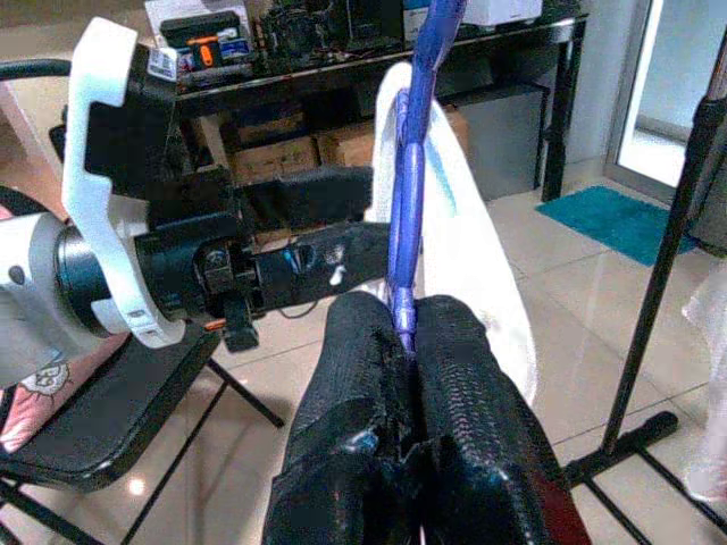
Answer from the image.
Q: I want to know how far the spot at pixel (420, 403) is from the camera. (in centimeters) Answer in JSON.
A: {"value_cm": 7.1}
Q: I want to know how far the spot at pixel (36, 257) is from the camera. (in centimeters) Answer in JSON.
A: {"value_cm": 16.1}
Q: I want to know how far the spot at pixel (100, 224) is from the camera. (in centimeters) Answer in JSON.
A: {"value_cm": 14.4}
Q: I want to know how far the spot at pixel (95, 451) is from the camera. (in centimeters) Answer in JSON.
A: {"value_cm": 71.3}
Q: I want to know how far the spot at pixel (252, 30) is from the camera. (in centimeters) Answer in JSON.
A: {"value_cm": 134.0}
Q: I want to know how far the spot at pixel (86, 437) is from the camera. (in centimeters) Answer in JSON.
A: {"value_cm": 74.0}
